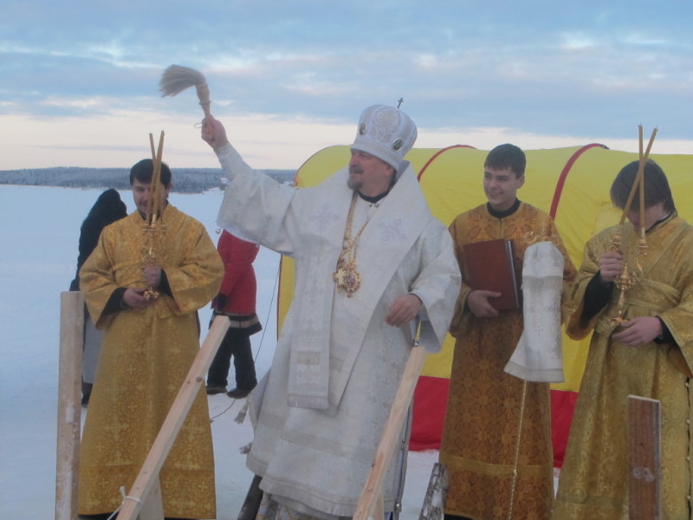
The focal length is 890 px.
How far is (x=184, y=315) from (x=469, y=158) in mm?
2913

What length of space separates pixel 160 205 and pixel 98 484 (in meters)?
1.37

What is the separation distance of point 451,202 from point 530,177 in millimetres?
573

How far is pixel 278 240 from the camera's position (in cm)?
384

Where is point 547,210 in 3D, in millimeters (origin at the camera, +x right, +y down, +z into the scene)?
(1359, -336, 6031)

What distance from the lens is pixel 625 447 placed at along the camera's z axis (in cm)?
366

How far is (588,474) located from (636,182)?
1.24 m

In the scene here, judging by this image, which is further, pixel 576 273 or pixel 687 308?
pixel 576 273

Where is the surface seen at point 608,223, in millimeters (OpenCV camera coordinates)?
(1686, -237, 5750)

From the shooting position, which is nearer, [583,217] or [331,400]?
[331,400]

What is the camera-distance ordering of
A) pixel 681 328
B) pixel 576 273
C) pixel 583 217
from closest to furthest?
pixel 681 328
pixel 576 273
pixel 583 217

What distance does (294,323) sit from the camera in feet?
12.3

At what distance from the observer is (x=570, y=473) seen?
3758 mm

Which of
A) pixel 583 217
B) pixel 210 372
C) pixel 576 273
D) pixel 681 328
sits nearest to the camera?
pixel 681 328

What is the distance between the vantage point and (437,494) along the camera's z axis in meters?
4.14

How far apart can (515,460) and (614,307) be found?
3.19 feet

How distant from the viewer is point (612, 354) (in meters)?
3.75

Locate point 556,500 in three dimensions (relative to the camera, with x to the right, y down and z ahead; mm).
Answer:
(892, 1021, 3797)

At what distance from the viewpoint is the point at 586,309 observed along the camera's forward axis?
3.72 meters

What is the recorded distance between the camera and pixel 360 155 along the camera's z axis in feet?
12.2

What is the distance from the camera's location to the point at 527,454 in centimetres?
423

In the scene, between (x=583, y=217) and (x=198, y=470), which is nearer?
(x=198, y=470)

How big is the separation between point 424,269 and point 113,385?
1.67 metres
